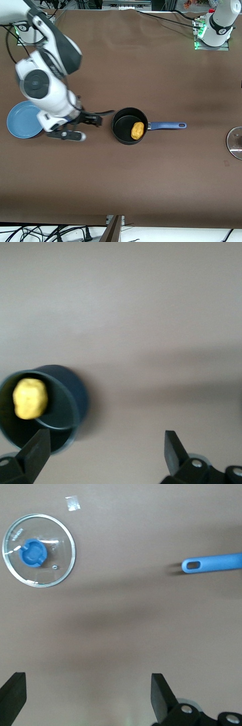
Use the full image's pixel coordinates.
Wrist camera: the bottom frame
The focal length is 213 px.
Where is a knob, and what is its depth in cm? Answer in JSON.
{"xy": [33, 553], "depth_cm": 46.1}
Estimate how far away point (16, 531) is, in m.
0.50
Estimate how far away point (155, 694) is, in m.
0.14
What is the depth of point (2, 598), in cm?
54.1
